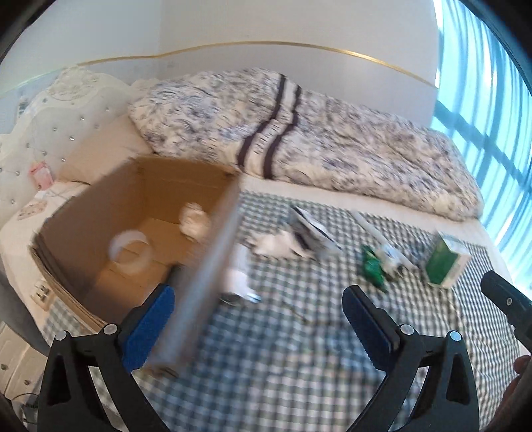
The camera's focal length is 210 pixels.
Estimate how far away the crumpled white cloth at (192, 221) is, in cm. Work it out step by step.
Physical size ≈ 5.7 cm
Opposite edges: (182, 234), (203, 210)
Size in pixels = √((203 − 182)² + (234 − 210)²) = 32 px
Distance from the camera = focal length × physical size ÷ size in pixels = 210 × 5.7 ÷ 32 = 37.4 cm
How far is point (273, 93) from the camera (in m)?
0.753
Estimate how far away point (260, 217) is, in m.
0.454
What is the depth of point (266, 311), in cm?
28.0
